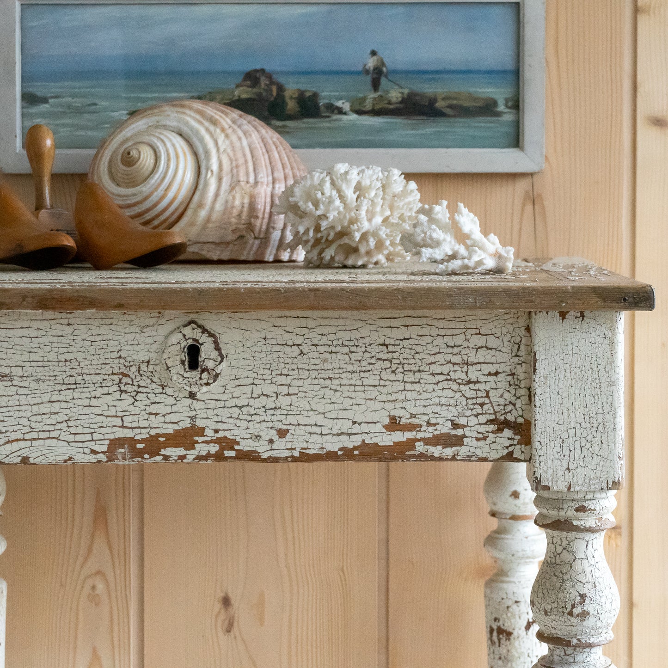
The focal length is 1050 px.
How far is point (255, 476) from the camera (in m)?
0.998
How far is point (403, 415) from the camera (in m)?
0.691
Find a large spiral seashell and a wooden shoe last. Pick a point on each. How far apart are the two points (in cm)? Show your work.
Large spiral seashell: pixel (202, 178), depth ≈ 82.6 cm
Wooden shoe last: pixel (119, 234), depth ≈ 77.9 cm
Difference across the image ≈ 7.4 cm
Depth difference = 82.6 − 77.9 = 4.7 cm
Total distance = √(difference across the image² + depth difference²) = √(7.4² + 4.7²) = 8.8 cm
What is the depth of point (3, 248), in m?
0.768
